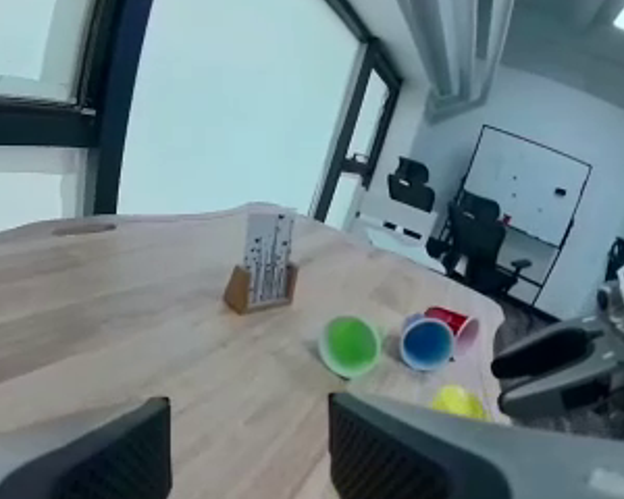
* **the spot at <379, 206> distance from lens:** 1.42 m
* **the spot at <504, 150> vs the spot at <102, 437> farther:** The spot at <504, 150>
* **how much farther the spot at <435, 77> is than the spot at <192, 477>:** 2.43 m
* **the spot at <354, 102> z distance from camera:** 2.00 m
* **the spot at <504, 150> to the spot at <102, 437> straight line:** 3.62 m
